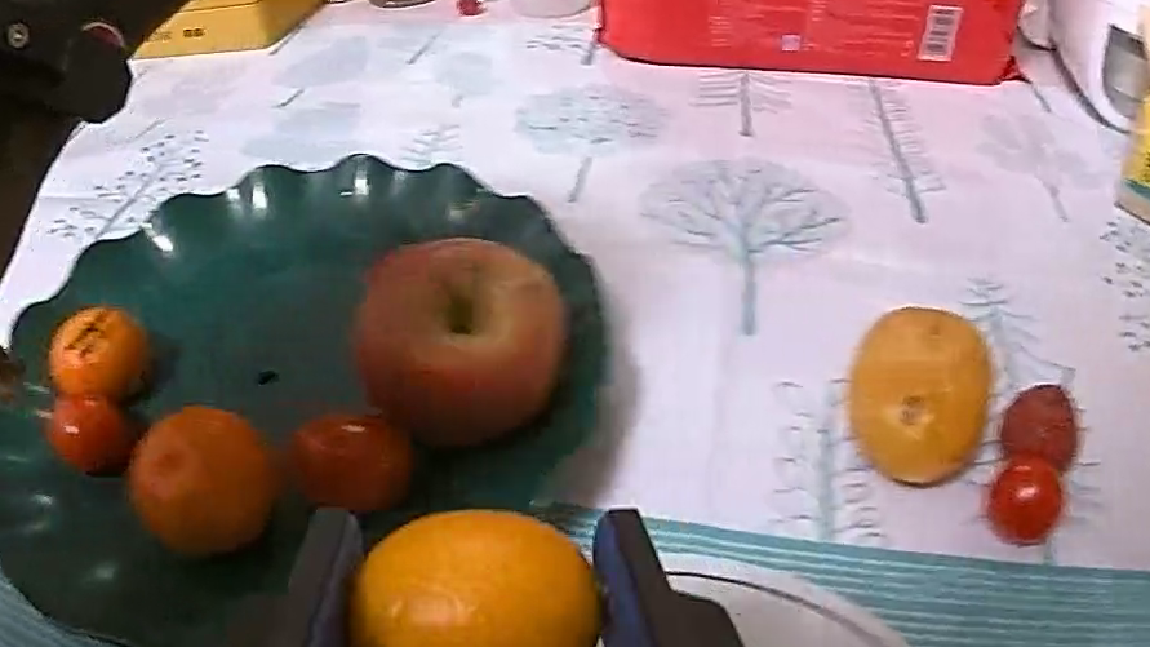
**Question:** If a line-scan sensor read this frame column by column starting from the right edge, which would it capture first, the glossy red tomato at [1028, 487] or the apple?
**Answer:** the glossy red tomato

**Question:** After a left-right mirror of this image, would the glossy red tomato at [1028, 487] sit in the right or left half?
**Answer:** left

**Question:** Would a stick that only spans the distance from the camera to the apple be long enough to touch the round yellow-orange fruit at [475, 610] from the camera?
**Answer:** yes

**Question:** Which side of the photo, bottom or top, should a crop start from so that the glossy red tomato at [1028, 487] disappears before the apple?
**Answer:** bottom

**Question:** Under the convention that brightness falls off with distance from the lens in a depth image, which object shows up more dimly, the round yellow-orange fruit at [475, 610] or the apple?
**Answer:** the apple

